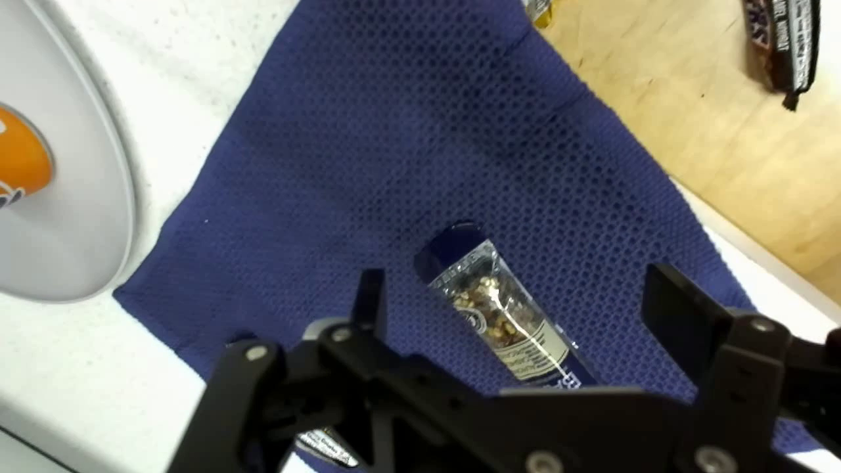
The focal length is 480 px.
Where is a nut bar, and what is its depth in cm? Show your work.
Location: (505, 309)
Endpoints: (481, 338), (531, 297)
Span in pixels = √((531 - 481)² + (338 - 297)²) = 65 px
Real span ≈ 3.5 cm
Distance from the camera = focal length · real span / span in pixels = 480 · 3.5 / 65 = 25.8 cm
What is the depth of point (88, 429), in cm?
47.1
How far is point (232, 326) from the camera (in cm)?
32.9
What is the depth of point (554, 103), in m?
0.202
